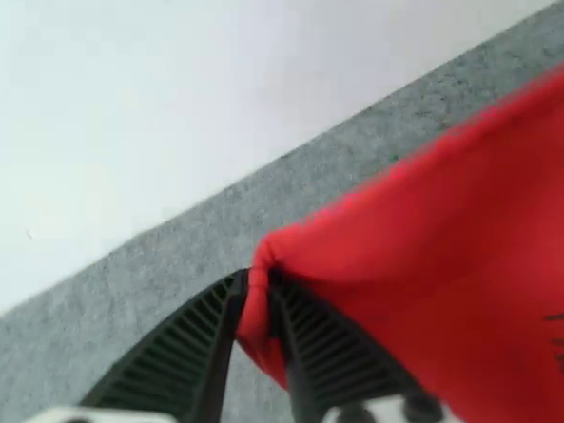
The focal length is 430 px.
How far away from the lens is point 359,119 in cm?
22.7

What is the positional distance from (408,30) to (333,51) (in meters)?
0.041

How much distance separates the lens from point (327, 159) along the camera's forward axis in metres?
0.225

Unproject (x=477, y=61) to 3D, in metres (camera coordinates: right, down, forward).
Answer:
(0.100, -0.076, 0.222)

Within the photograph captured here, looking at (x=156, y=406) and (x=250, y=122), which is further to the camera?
(x=250, y=122)

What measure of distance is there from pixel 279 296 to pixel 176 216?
0.140 m

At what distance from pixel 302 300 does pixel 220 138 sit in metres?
0.143

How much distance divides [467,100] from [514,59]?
0.100 feet

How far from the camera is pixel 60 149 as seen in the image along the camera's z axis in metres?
0.226

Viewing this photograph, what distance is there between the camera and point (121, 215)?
0.832 ft

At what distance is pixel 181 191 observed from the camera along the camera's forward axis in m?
0.244

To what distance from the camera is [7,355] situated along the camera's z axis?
0.255 metres

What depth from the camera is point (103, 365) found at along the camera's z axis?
0.765ft

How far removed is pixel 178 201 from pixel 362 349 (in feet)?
0.565

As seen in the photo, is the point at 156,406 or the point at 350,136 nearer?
the point at 156,406

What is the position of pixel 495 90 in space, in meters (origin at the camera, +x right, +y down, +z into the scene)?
(0.106, -0.060, 0.217)

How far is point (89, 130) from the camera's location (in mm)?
224

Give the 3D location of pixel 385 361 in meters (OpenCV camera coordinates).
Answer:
(0.021, 0.031, 0.090)

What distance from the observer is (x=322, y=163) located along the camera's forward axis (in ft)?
0.740

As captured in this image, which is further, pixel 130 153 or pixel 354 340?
pixel 130 153

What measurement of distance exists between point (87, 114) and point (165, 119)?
1.52 inches
